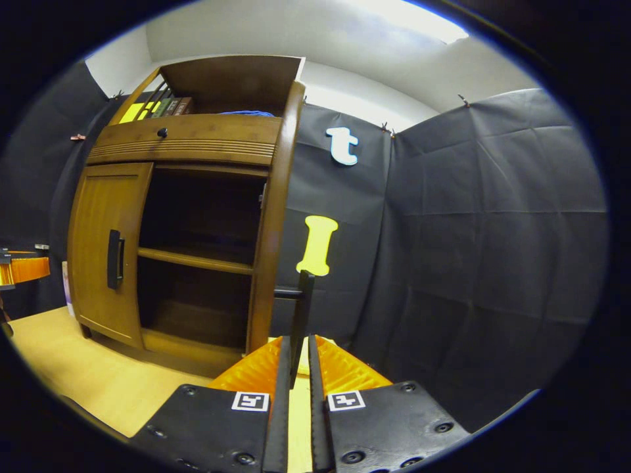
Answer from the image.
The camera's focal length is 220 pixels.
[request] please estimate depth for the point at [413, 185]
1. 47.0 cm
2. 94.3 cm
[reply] 2
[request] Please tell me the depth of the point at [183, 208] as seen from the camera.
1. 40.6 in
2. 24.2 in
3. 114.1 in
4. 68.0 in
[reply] 2
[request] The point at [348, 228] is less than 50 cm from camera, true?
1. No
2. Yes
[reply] 1
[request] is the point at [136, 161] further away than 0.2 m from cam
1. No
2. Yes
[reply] 2
